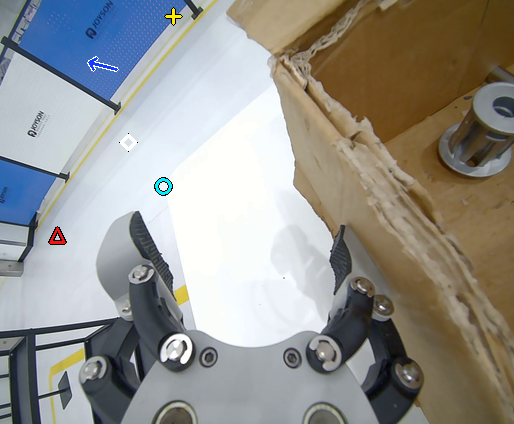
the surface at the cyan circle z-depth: 1.53 m
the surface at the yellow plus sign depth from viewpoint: 1.94 m
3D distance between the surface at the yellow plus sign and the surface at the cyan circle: 1.85 m
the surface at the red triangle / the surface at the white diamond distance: 1.72 m
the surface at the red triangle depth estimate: 2.40 m
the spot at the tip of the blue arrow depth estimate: 1.90 m
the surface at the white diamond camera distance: 2.00 m
